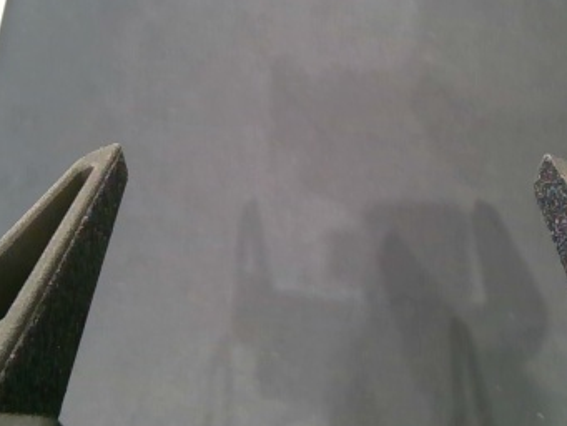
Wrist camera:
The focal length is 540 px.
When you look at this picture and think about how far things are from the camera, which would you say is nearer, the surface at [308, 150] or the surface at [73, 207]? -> The surface at [73, 207].
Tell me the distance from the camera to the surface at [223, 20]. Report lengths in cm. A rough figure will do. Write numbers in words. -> Twenty-six centimetres.
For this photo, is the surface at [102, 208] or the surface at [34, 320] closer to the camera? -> The surface at [34, 320].
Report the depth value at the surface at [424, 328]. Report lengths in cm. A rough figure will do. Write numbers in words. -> Twenty-four centimetres.
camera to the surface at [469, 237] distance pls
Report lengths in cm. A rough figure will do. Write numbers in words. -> Twenty-four centimetres.
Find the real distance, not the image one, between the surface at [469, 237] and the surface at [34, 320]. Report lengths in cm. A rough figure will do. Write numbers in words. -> Twenty centimetres.
